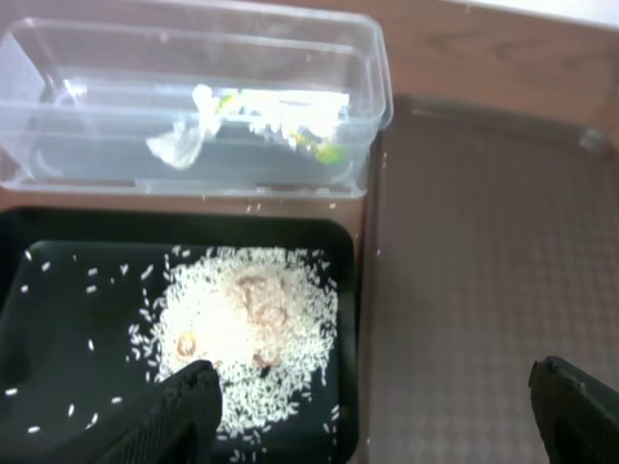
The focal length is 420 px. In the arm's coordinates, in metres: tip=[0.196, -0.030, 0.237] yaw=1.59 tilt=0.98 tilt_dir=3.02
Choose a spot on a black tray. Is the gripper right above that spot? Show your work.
Black tray: pixel (30, 355)
Where the gripper would land: (302, 439)
Offset right in the image ≈ -0.198 m
Offset up in the image ≈ 0.051 m
Image right, in the arm's axes = (cos(yaw), sin(yaw)) = (cos(1.59), sin(1.59)) = (-0.019, 1.000)
Image up, in the arm's axes = (-sin(yaw), cos(yaw)) = (-1.000, -0.019)
Move = offset right · image right + offset up · image up = -0.198 · (-0.019, 1.000) + 0.051 · (-1.000, -0.019) = (-0.047, -0.199) m
New position = tip + move = (0.196, -0.030) + (-0.047, -0.199) = (0.149, -0.229) m
Length of the move = √((-0.047)² + (-0.199)²) = 0.204 m
Lined up (within 0.02 m)? 0.204 ≥ 0.02, so no
